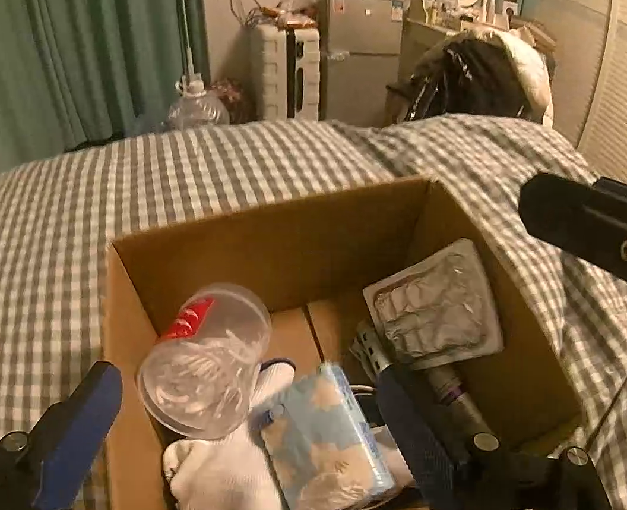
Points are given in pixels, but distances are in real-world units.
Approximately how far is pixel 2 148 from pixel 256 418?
1.46m

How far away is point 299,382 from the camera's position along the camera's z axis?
178mm

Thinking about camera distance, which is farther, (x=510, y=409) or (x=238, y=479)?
(x=510, y=409)

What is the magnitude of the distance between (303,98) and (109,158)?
4.328 ft

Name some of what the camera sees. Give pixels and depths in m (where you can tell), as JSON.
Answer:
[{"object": "blue patterned tissue pack", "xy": [332, 444], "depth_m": 0.150}, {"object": "open cardboard box", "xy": [204, 254], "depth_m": 0.211}, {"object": "foil blister pack", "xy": [436, 308], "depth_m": 0.229}, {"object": "white cloth", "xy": [228, 498], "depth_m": 0.142}, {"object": "clear plastic cup", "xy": [204, 367]}]

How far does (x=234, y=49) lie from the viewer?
66.72 inches

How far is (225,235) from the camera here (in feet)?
0.68

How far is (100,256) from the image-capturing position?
29.7cm

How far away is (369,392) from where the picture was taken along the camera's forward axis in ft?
0.70

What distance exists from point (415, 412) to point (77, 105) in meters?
2.18

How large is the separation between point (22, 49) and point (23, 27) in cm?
14.3

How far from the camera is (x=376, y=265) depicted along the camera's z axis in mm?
281

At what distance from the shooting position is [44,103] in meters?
1.39

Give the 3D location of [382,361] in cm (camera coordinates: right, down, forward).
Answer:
(4.8, 7.0, 23.6)

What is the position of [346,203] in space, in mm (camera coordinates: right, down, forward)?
(21, -31, 224)

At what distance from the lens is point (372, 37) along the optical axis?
1497 mm

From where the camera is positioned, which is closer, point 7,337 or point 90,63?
point 7,337

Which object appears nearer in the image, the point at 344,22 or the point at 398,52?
the point at 344,22
